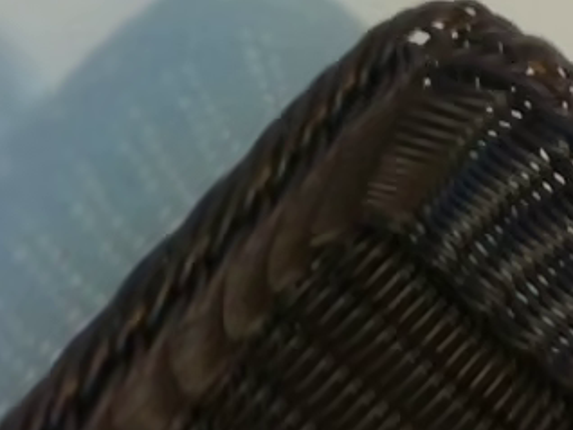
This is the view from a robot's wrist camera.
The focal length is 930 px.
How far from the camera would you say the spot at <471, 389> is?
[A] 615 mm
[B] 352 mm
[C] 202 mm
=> B
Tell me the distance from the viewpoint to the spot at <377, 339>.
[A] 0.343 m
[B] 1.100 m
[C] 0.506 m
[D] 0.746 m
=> A
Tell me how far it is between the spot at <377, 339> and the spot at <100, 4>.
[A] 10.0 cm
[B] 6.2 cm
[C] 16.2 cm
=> C
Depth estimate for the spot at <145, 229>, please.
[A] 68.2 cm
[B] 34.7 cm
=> B
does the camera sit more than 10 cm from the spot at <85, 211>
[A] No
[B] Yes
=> B
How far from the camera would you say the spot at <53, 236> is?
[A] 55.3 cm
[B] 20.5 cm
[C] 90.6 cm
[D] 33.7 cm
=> D
